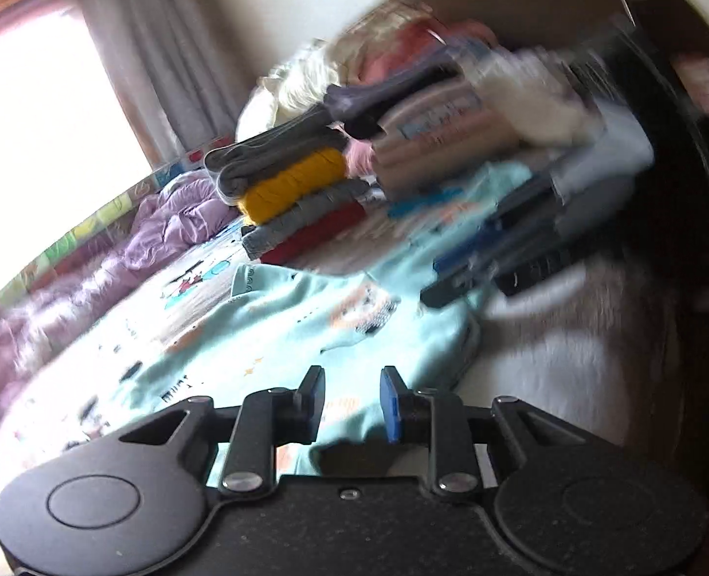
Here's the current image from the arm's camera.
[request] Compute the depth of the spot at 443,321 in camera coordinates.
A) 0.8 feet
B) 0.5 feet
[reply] A
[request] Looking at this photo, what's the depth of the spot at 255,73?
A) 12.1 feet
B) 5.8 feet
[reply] B
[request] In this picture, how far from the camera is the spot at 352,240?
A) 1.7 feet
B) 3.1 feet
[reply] A
